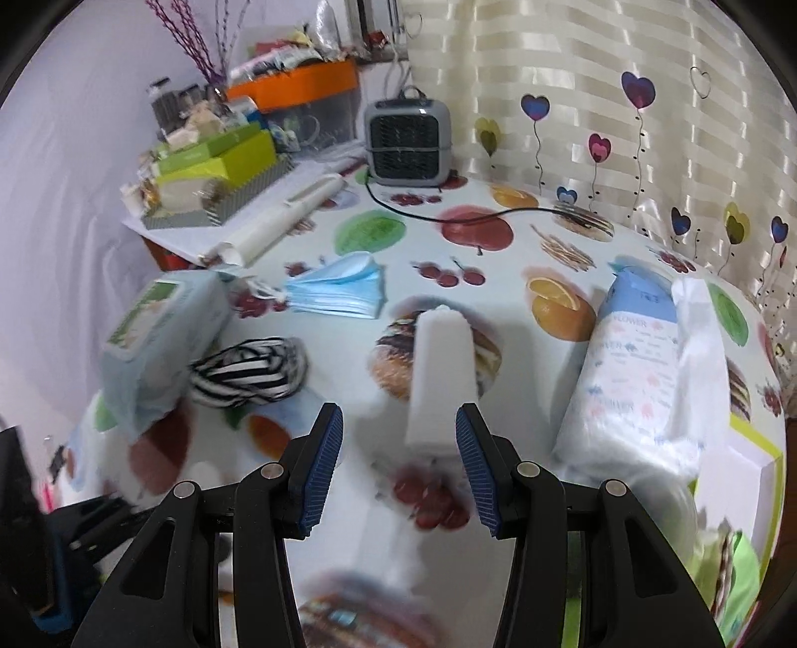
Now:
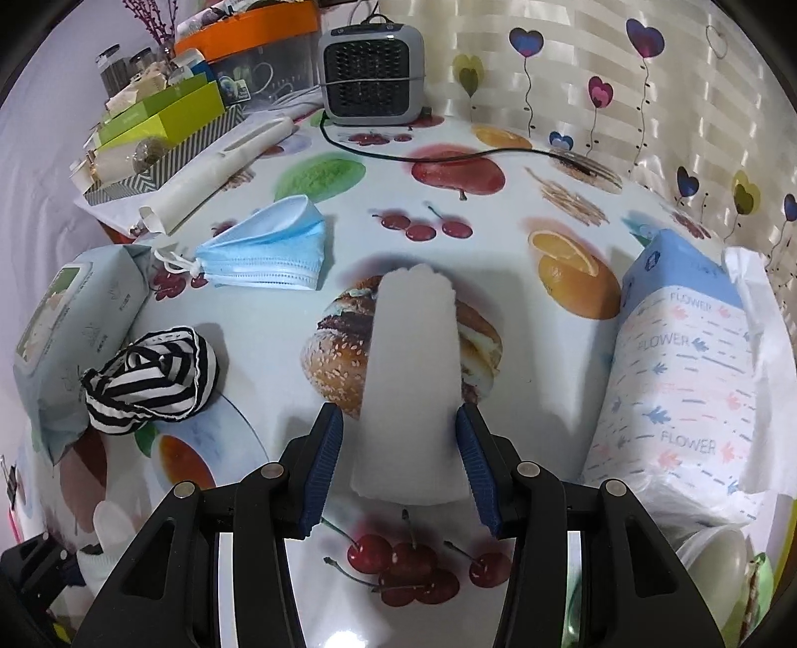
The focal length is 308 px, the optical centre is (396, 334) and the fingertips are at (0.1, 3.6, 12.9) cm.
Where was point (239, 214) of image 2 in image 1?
[308, 258]
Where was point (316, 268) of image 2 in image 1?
[376, 303]
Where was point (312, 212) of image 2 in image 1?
[371, 263]
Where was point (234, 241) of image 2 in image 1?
[315, 280]
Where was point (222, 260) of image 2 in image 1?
[306, 293]
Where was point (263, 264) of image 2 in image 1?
[337, 298]
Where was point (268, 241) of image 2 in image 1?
[341, 282]
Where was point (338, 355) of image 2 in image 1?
[391, 361]
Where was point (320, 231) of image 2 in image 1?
[377, 277]
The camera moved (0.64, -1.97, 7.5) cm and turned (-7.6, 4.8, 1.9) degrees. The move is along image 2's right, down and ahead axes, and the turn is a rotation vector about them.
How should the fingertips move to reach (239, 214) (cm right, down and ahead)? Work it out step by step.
Match in image 1: (308, 258)
Lens distortion: too large to triangulate
Estimated depth: about 21.9 cm
Right of the camera: about -13.1 cm
Down from the camera: about -10.0 cm
From the fingertips = (right, down, depth) - fingertips = (-13.1, -10.0, 21.9) - (0.1, 3.6, 12.9) = (-13.2, -13.6, 9.0) cm
Between the fingers? no
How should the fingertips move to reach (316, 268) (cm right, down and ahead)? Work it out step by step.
Match in image 1: (376, 303)
Lens distortion: too large to triangulate
Estimated depth: about 16.1 cm
Right of the camera: about -4.4 cm
Down from the camera: about -3.6 cm
From the fingertips = (right, down, depth) - fingertips = (-4.4, -3.6, 16.1) - (0.1, 3.6, 12.9) = (-4.5, -7.2, 3.2) cm
Between the fingers? no
